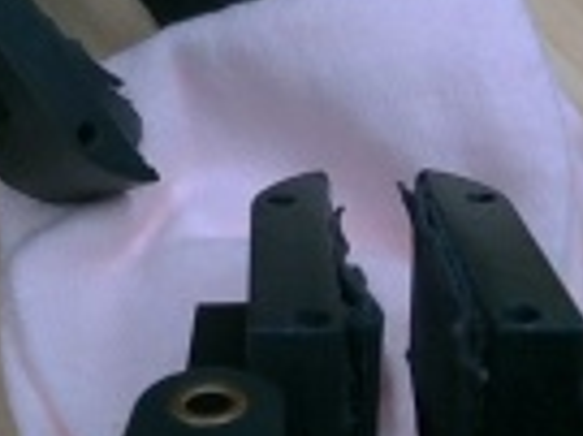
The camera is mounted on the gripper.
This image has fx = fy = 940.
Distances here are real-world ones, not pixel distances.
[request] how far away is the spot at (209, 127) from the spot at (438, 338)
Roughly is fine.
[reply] Approx. 0.06m
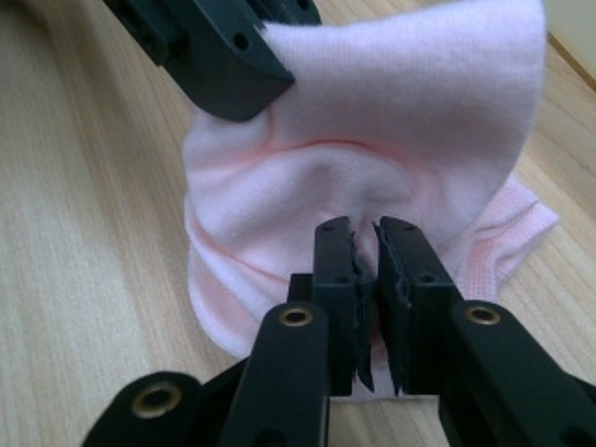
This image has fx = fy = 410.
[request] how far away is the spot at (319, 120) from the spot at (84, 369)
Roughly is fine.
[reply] Approx. 0.09m
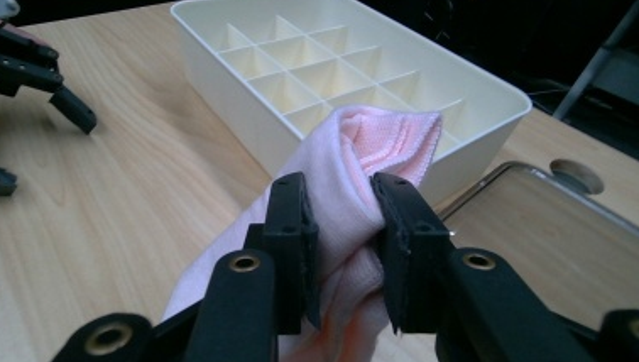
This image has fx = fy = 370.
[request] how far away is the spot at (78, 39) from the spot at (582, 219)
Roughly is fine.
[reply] Approx. 0.57m
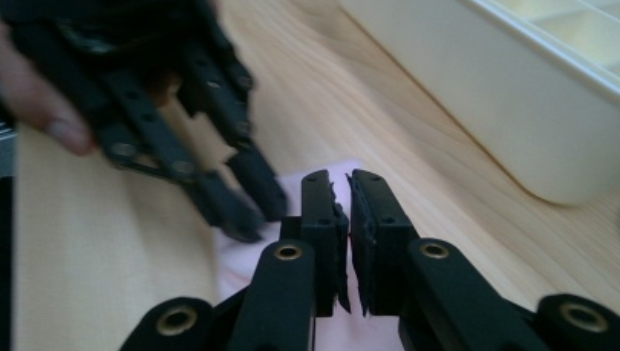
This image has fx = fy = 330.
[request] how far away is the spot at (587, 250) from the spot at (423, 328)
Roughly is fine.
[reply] Approx. 0.17m
